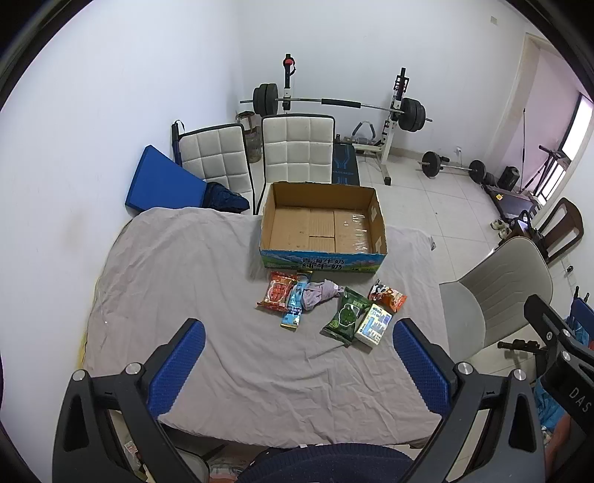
How much distance separates the camera from the blue mat near <163, 182> (mm)? Roughly is fine. Reply in plain English. In camera coordinates, the blue mat near <163, 182> has a depth of 810 mm.
Which lies at the greater depth: the green packet or the surface at <232, 106>? Reply in plain English. Between the green packet and the surface at <232, 106>, the object deeper in the scene is the surface at <232, 106>.
Between the surface at <217, 242> and the surface at <342, 79>, which is further from where the shot was taken? Reply in plain English. Between the surface at <342, 79> and the surface at <217, 242>, the greater distance from the camera belongs to the surface at <342, 79>.
How far is the surface at <212, 146> from where the picture was taken (mm)? Roughly is fine. Reply in plain English. The depth of the surface at <212, 146> is 984 mm.
